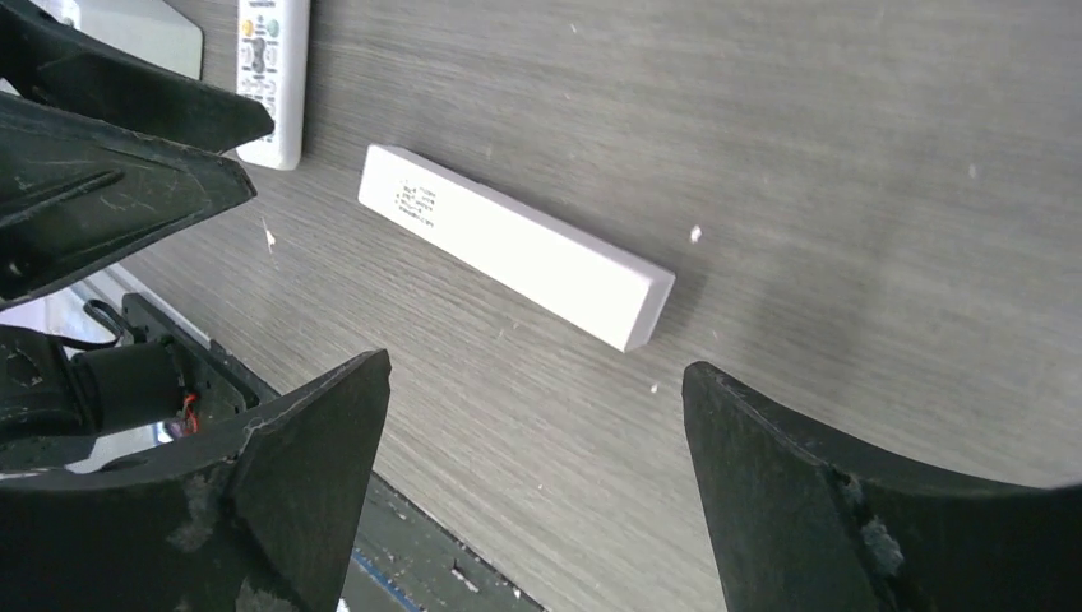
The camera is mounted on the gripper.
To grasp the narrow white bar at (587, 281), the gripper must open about 3.2 centimeters.
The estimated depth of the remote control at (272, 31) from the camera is 29.1 centimeters.
